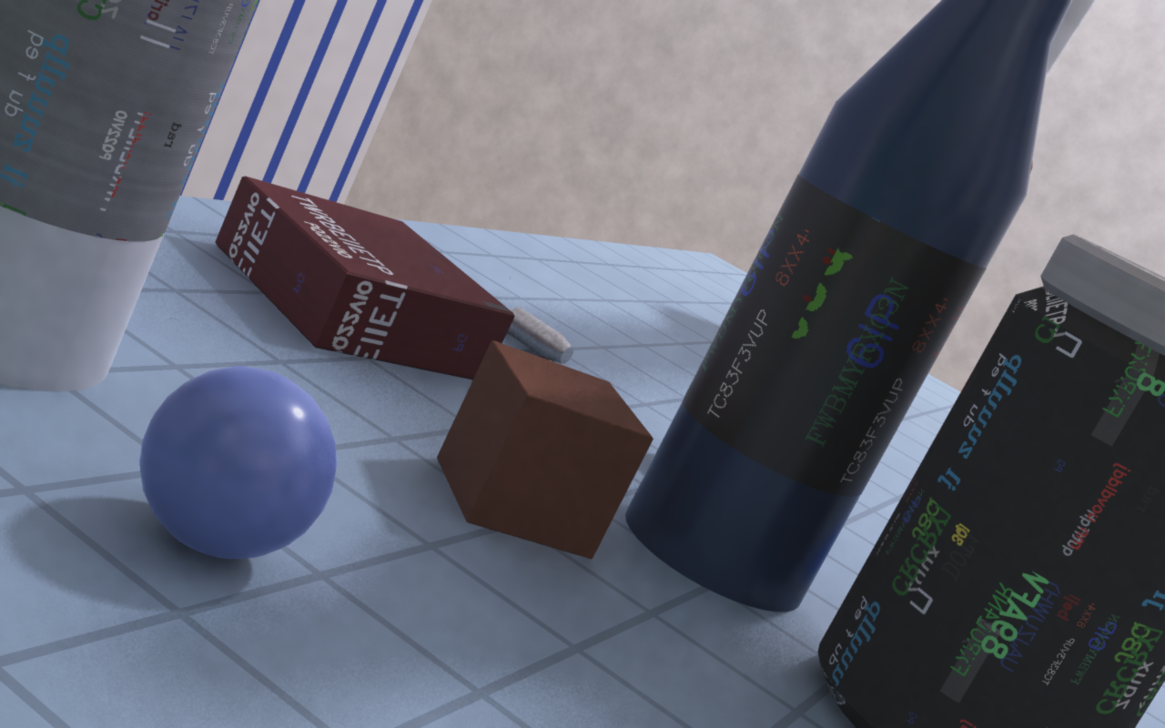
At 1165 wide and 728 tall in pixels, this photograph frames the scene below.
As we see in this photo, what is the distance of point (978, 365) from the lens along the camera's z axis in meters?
0.375

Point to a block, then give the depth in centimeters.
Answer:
[541,451], 38.3 centimeters

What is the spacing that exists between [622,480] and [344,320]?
118 mm

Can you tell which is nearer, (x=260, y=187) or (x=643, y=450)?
(x=643, y=450)

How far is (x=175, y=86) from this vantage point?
0.326 meters

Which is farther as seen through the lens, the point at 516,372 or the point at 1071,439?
the point at 516,372

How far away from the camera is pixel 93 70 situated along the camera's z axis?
31.5 centimetres

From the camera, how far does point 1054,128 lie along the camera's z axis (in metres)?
2.558

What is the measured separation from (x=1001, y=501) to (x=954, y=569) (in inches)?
0.81

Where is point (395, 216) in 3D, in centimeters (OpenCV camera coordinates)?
(-40.9, -32.4, 320.2)

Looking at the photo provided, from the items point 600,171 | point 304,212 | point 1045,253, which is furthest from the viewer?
point 600,171

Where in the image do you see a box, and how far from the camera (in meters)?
(360, 281), 0.458 meters

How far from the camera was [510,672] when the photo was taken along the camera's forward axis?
0.317 m

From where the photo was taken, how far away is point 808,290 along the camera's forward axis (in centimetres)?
40.3

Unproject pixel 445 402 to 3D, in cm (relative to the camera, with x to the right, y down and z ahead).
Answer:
(-4.4, 1.2, 46.9)

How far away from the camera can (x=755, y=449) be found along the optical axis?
16.18 inches

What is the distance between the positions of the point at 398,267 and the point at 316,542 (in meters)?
0.170

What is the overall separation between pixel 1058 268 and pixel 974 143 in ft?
0.155

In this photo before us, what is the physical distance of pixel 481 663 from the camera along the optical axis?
0.315 m
